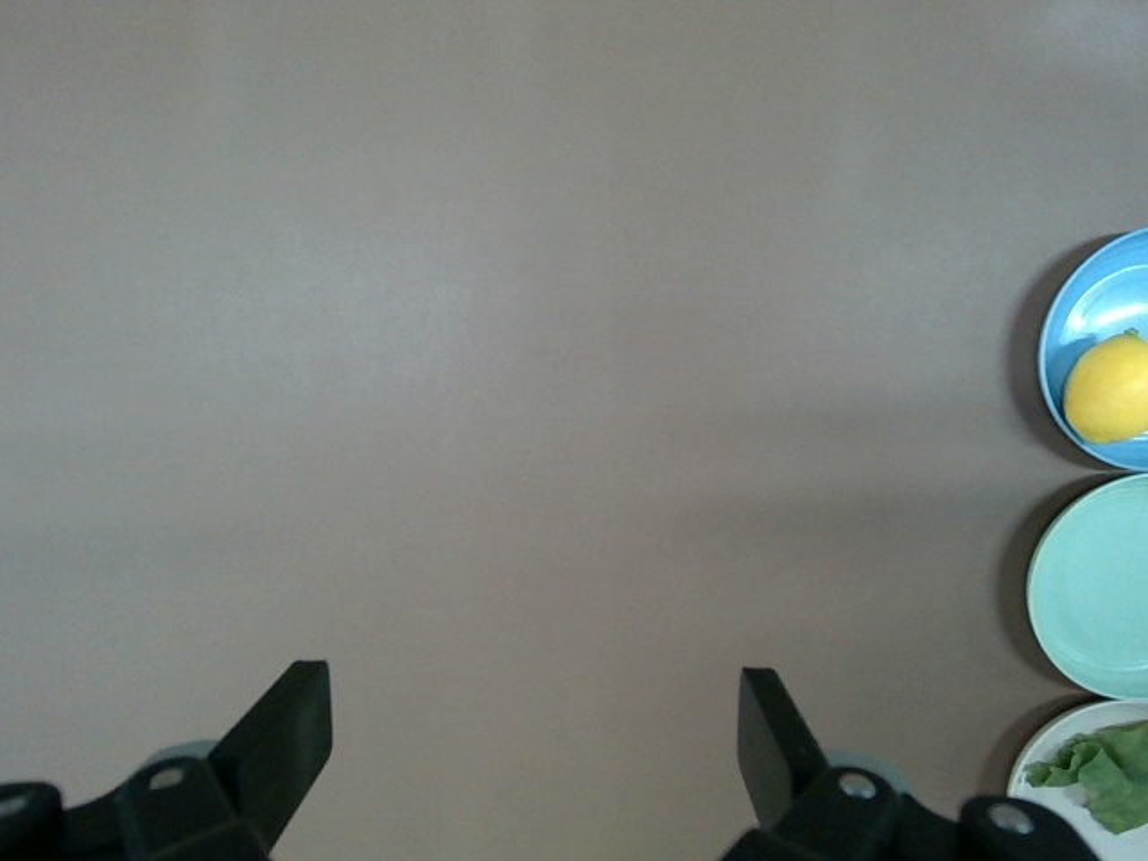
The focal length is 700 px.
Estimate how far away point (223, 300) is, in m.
0.588
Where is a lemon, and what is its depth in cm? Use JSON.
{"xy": [1107, 388], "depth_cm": 52.6}
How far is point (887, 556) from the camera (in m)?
0.603
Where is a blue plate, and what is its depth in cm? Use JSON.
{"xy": [1077, 305], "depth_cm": 56.6}
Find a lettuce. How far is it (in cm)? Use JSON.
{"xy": [1104, 774], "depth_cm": 59.5}
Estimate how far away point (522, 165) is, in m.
0.570
